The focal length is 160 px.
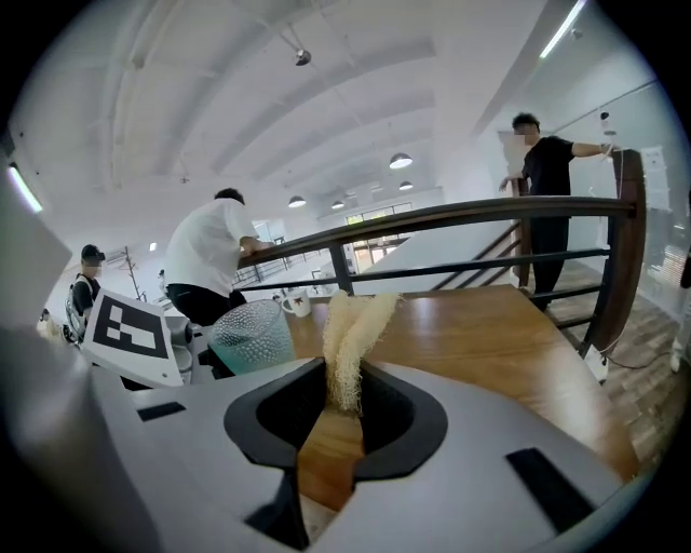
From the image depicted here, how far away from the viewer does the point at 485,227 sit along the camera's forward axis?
4.865 feet

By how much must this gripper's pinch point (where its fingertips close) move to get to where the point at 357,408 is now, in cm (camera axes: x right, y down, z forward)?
(1.6, 2.8, -2.1)

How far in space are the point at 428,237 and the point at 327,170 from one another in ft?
12.549

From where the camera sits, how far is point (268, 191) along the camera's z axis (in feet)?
13.423

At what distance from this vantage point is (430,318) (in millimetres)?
403

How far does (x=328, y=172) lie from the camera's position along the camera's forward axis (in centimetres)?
422.6

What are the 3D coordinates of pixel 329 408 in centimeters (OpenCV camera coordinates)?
(-0.9, 8.6, 9.1)

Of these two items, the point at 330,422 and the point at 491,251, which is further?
the point at 491,251

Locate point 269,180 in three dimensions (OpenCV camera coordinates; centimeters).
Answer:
(-208.5, -275.1, 398.3)

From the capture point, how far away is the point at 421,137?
3.075 meters

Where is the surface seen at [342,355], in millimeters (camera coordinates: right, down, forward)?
(0, 48, 95)

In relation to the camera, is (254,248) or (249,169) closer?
(254,248)

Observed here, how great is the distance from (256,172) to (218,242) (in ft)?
13.098

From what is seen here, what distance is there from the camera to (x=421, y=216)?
0.518m

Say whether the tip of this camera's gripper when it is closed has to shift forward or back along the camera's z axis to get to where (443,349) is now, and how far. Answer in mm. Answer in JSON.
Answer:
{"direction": "forward", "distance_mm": 186}

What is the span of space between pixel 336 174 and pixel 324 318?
496.2 centimetres

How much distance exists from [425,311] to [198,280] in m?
0.964

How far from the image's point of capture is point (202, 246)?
0.680 meters

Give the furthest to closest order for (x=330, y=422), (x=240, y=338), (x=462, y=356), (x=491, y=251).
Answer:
(x=491, y=251), (x=462, y=356), (x=330, y=422), (x=240, y=338)

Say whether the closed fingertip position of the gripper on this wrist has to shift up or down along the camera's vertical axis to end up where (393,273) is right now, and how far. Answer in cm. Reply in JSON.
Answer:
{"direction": "up", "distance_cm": 7.2}

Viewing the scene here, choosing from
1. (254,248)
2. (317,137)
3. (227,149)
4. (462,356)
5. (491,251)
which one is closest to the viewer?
(462,356)

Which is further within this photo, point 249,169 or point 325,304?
point 249,169

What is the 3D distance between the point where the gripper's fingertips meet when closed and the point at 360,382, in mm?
27

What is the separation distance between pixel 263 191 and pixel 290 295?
4685 mm

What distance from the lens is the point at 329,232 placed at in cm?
68.0

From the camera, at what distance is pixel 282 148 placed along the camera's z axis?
2.985 metres

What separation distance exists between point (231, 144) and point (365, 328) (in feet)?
13.587
